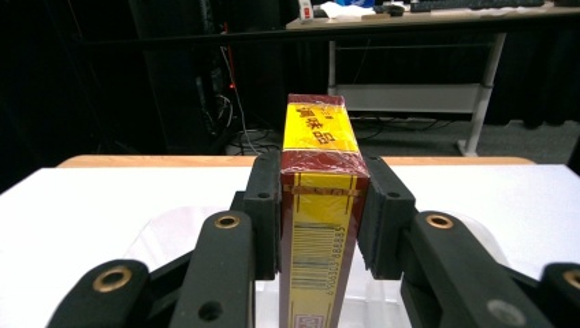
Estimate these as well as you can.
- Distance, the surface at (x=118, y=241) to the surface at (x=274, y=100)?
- 157.4 cm
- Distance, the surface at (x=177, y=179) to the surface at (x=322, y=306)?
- 36.3 cm
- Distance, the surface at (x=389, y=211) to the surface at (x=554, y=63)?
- 239.3 cm
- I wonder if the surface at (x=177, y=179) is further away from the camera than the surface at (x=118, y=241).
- Yes
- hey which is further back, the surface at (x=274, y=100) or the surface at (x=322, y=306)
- The surface at (x=274, y=100)
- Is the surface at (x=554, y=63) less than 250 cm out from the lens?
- Yes
